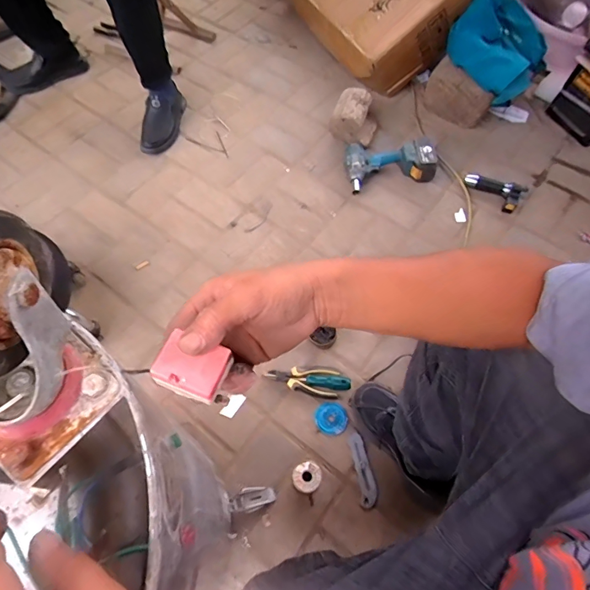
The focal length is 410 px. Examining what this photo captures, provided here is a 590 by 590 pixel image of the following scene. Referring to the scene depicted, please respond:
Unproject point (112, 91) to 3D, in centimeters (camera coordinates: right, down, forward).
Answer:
(-57.6, -64.1, 128.9)

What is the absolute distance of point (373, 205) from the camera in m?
1.100

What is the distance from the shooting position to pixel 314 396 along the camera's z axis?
2.859ft

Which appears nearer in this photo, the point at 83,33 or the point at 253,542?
the point at 253,542

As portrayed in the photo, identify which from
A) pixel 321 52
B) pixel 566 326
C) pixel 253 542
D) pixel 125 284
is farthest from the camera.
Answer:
pixel 321 52

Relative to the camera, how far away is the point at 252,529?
0.769 meters

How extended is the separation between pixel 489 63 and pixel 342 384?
0.948m

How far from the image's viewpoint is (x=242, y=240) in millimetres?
1053

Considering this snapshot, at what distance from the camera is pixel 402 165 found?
3.671 feet

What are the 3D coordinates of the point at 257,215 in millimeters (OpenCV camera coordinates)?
(-99, -213, 1090)

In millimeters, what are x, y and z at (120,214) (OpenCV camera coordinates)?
(-465, -215, 1089)

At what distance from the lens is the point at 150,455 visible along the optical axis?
0.278m

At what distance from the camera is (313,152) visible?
46.69 inches

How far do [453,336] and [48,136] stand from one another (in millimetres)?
1334

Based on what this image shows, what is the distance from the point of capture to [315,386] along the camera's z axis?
87.4cm

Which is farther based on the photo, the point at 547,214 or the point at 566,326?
the point at 547,214

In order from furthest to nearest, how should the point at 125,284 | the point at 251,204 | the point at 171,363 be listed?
1. the point at 251,204
2. the point at 125,284
3. the point at 171,363

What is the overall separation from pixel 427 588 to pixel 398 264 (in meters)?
0.363

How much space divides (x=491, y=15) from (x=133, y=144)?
103.2 cm

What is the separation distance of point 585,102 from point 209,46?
3.797ft

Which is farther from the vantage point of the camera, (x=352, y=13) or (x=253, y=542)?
(x=352, y=13)

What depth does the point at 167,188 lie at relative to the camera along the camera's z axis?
1127mm

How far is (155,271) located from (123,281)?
0.078m
